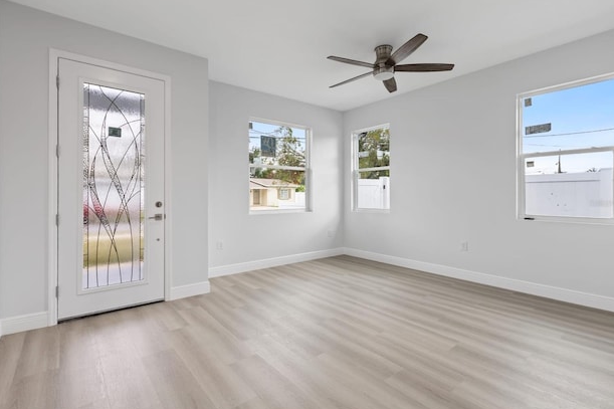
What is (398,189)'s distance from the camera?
524 cm

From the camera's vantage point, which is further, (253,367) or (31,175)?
(31,175)

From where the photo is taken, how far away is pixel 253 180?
504 cm

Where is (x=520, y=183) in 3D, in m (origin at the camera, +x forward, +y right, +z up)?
(3.85, 2.73, 0.27)

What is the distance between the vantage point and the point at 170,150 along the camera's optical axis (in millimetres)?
3431

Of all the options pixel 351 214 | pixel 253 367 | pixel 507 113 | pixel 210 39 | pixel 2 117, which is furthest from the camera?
pixel 351 214

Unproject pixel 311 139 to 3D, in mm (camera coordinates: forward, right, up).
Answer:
(5714, 76, 1253)

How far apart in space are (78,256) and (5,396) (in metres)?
1.37

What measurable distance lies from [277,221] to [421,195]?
8.07 ft

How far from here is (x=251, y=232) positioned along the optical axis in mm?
4941

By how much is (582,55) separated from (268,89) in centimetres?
401

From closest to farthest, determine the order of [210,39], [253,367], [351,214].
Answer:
1. [253,367]
2. [210,39]
3. [351,214]

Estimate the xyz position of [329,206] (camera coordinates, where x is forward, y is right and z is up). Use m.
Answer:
(6.03, 0.45, -0.04)

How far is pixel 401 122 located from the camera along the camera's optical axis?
5.15m

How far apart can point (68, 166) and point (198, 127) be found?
4.55 ft

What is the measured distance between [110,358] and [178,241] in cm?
149

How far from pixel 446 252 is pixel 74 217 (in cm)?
474

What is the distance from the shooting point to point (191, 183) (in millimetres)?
3611

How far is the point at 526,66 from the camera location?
12.3 ft

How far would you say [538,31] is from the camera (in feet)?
10.4

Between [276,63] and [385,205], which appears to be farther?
[385,205]

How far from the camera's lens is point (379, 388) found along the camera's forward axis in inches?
73.7

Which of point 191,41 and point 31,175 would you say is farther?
point 191,41
